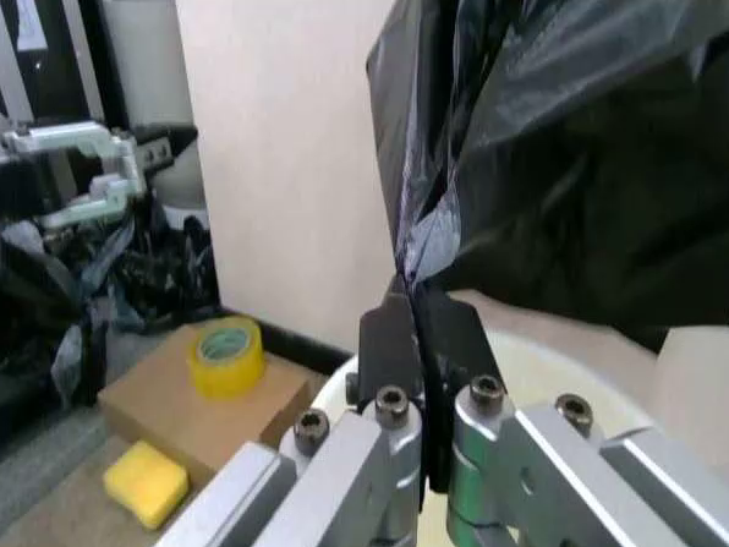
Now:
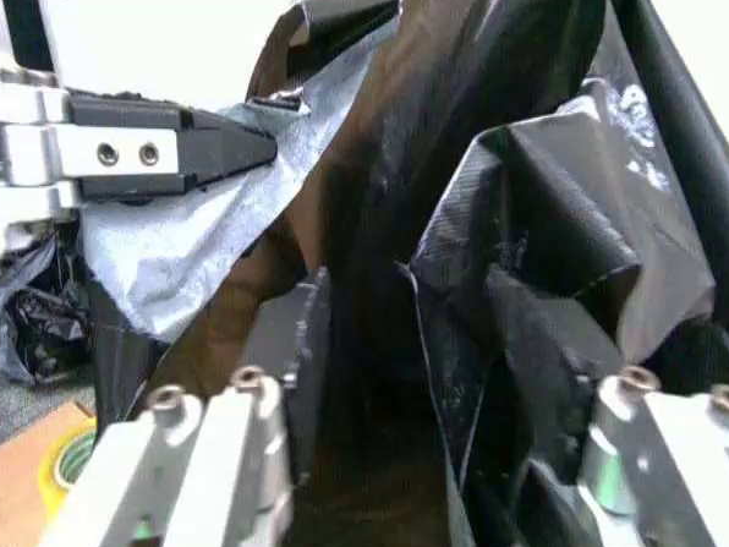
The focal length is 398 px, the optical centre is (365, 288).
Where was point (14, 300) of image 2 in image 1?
[116, 265]
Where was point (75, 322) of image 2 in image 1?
[168, 274]
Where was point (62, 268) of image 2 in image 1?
[142, 240]
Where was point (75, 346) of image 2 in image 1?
[170, 294]
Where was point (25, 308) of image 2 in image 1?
[127, 268]
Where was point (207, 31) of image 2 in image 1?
out of view
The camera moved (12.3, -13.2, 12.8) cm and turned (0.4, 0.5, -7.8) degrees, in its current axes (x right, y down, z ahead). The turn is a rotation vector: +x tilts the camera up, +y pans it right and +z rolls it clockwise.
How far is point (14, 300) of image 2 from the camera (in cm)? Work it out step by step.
Match in image 1: (116, 265)
Lens distortion: small
Without the rotation = (116, 265) rotated by (-0.4, -0.5, 7.8) degrees = (117, 234)
Disparity in x = 117 - 14 = 103 px
Pixels from centre = 117 - 365 = -248 px
Depth = (focal length * move right - pixels from centre * move ahead) / disparity = (398 * 12.3 - (-248) * 12.8) / 103 = (4895.4 - (-3174.4)) / 103 = 8069.8 / 103 = 78.3 cm
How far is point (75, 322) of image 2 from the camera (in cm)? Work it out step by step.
Match in image 1: (168, 274)
Lens distortion: small, but non-square pixels can throw off triangulation
Depth by eye ≈ 80.1 cm
